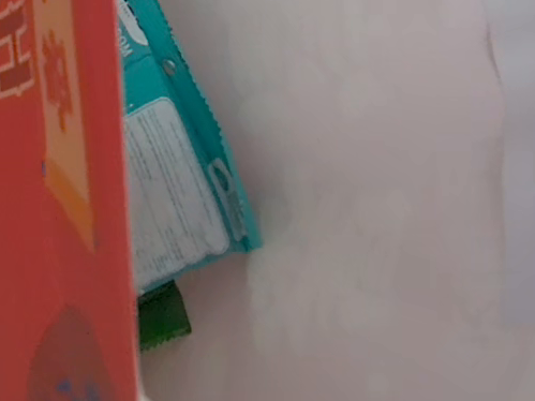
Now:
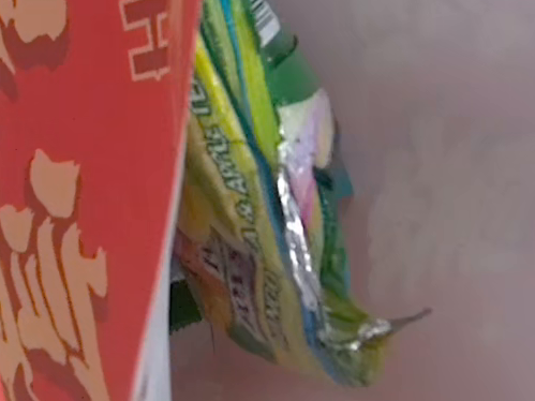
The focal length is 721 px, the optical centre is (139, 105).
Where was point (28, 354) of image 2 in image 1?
moved
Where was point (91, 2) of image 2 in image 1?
moved
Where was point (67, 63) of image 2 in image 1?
moved
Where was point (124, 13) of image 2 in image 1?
moved
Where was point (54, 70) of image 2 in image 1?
moved
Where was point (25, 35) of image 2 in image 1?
moved
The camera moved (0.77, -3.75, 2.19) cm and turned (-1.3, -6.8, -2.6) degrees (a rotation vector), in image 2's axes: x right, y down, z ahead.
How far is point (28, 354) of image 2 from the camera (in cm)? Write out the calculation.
Same point in image 1: it moved, so can't triangulate
Estimated depth: about 11.4 cm
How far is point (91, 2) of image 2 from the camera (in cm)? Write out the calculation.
Same point in image 1: it moved, so can't triangulate
Estimated depth: about 8.9 cm
